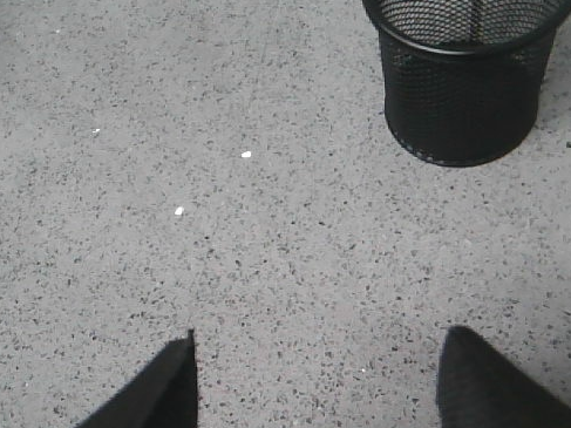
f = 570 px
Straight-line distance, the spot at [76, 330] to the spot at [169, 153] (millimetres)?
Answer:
111 millimetres.
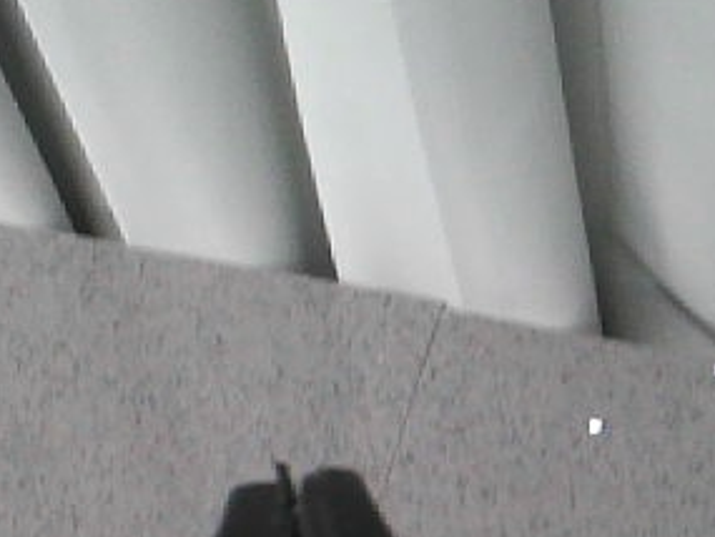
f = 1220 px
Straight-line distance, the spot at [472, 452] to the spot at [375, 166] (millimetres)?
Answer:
132 millimetres.
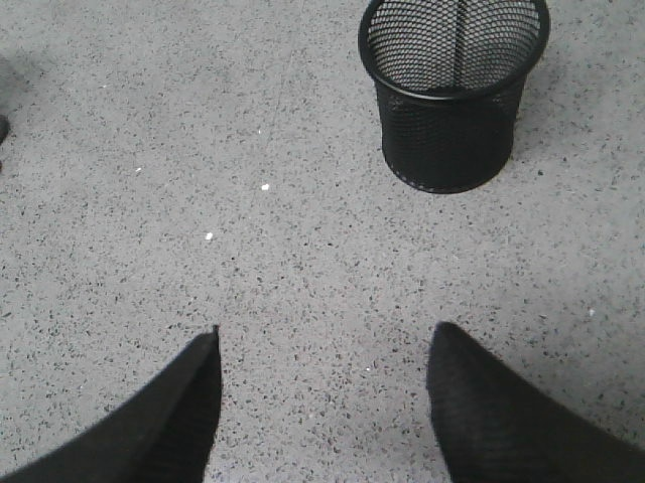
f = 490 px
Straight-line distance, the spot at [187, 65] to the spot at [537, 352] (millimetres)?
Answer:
326 millimetres.
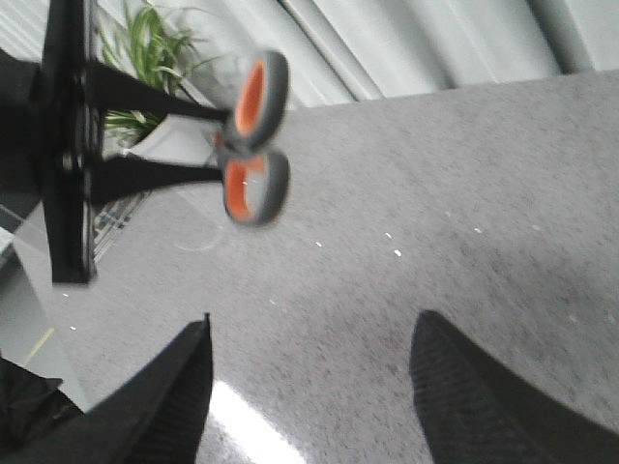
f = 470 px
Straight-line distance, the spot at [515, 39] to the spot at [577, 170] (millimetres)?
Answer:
189 millimetres.
